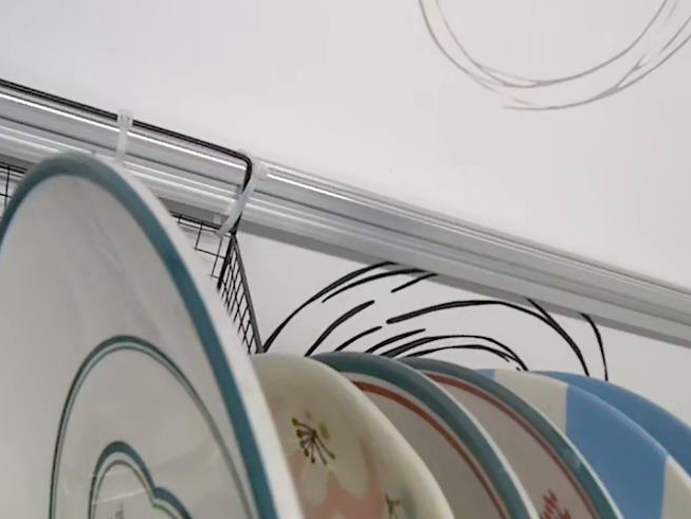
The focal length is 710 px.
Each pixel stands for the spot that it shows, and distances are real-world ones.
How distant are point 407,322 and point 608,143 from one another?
17.6cm

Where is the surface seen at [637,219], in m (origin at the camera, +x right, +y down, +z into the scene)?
(0.209, -0.022, 0.522)

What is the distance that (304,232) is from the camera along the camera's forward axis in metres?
0.451

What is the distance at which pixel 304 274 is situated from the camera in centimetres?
48.9

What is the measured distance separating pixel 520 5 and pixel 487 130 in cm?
6.8

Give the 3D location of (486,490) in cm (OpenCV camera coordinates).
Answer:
(2.9, 4.6, 14.2)

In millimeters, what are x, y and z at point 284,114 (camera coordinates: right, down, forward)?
(-37, -76, 443)

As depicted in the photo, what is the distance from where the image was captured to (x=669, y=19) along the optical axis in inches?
18.62

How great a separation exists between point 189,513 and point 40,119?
0.300 meters

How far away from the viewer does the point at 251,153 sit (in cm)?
44.5

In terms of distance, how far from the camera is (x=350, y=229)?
459 millimetres

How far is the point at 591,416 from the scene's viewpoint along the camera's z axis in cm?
20.1

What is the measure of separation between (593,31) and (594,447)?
0.330 metres

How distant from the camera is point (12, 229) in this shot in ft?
0.531

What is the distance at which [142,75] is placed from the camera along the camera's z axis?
1.374 feet

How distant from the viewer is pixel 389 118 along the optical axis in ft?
1.502
